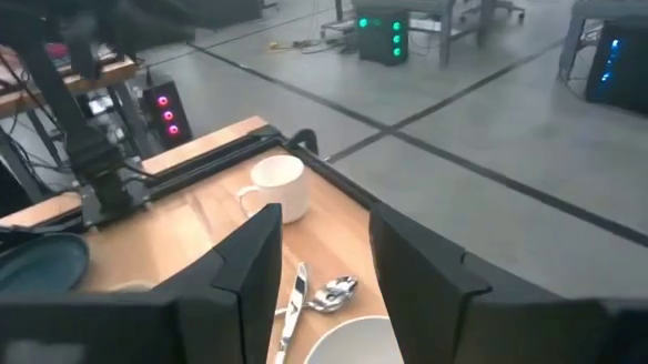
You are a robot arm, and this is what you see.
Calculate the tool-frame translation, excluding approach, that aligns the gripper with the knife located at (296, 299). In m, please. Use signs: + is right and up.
(-0.005, -0.281)
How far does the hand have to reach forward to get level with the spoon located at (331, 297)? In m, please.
0.271
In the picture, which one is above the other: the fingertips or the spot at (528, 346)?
The fingertips.
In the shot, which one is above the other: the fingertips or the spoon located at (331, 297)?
The fingertips.
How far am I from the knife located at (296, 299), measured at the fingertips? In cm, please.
39.9
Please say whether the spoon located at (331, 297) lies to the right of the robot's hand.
Yes.
